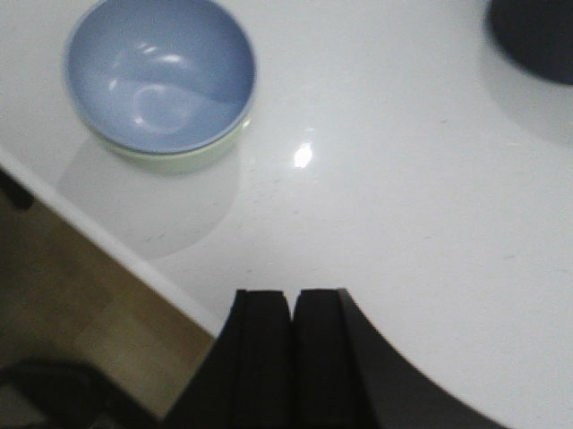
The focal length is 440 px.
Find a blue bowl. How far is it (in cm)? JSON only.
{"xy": [159, 71], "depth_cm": 37.4}
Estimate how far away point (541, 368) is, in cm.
32.3
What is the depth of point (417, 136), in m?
0.407
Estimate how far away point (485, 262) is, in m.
0.357
